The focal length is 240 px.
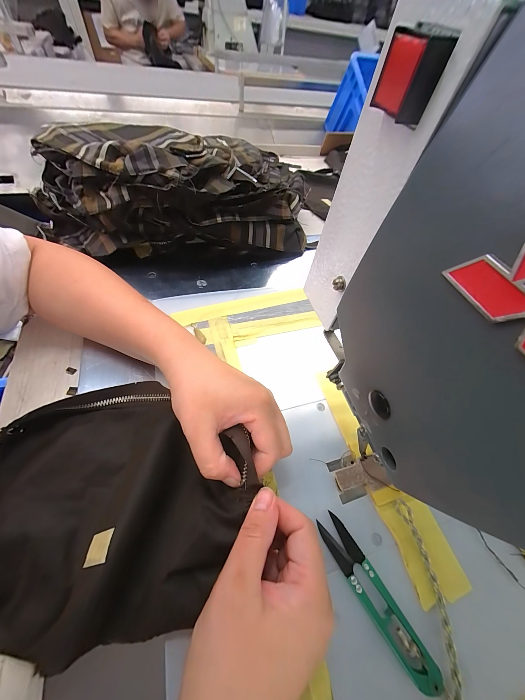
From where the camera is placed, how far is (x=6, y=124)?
69.3cm

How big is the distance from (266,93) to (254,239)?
89.6 centimetres

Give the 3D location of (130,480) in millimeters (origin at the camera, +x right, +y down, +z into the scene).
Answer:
(-108, 107, 200)

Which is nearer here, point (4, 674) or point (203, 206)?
point (4, 674)

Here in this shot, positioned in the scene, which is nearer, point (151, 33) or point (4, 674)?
point (4, 674)

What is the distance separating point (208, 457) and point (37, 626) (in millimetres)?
153

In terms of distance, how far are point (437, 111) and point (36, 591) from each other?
0.329 m

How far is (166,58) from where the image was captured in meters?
1.768

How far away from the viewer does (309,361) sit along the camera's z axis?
0.953 ft

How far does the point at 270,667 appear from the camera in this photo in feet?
0.357

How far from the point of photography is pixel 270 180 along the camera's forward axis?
0.352m

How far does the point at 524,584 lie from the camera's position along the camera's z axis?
19.3 centimetres

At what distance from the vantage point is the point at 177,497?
7.27 inches

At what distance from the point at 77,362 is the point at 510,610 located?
0.438 metres

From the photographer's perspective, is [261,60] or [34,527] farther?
[261,60]

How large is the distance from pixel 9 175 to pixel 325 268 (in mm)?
1004

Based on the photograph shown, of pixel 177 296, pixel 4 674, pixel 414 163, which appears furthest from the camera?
pixel 177 296

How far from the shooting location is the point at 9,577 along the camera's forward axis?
166mm

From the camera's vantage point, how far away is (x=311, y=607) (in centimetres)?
12.3

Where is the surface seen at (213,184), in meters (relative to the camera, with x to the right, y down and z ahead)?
(-0.061, -0.204, 0.301)

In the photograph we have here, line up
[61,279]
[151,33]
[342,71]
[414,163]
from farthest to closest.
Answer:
[151,33]
[342,71]
[61,279]
[414,163]

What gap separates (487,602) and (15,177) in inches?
47.01

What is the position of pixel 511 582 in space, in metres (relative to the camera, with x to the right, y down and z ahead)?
(0.197, 0.184, 0.193)
